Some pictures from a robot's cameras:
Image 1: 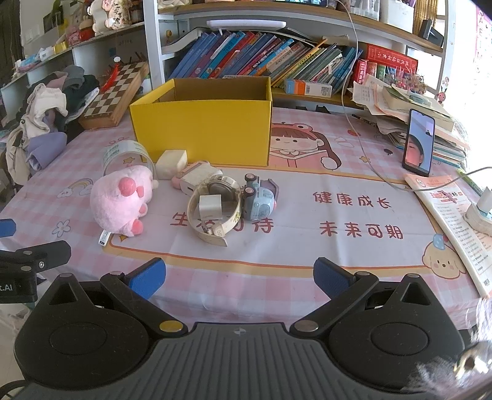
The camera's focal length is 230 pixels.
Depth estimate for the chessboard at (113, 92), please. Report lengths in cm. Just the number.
56.7
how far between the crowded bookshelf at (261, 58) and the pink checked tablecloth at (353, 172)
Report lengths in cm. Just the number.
48.0
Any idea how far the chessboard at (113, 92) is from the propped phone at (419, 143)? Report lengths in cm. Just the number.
83.5
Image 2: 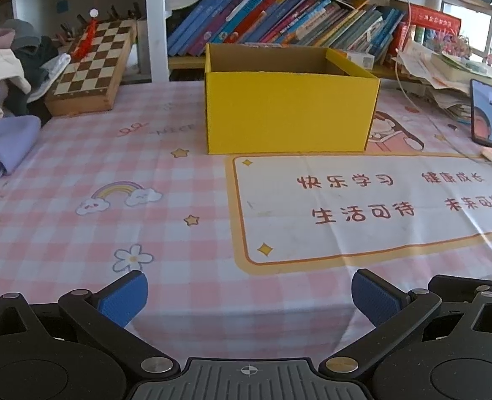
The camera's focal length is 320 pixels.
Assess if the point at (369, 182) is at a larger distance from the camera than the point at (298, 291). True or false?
True
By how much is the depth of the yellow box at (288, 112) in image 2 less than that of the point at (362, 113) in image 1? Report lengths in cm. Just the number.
19.7
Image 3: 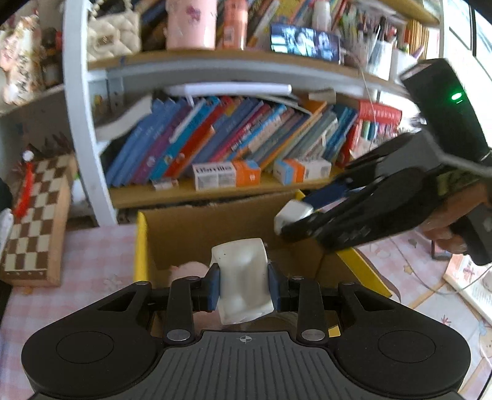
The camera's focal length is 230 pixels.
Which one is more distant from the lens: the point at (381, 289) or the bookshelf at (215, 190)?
bookshelf at (215, 190)
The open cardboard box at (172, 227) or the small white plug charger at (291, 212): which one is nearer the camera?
small white plug charger
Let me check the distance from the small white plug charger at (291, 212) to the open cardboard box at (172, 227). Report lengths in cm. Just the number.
17.6
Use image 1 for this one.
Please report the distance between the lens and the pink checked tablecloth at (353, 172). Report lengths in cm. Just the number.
37.8
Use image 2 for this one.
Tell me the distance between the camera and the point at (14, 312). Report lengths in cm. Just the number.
7.3
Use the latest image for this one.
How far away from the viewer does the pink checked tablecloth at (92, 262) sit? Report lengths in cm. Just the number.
33.8
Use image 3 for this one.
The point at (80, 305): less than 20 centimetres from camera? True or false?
False
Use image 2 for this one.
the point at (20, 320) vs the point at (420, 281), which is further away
point at (420, 281)
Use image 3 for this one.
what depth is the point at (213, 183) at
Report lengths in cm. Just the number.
47.8
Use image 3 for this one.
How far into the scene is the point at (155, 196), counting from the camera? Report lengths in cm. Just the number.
45.4
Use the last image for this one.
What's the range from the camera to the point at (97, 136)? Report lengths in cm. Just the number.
35.2
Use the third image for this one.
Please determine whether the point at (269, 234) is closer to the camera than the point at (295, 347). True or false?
False
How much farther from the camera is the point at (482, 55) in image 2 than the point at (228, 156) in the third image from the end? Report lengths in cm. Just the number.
29.4
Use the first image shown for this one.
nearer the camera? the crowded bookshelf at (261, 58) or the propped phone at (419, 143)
propped phone
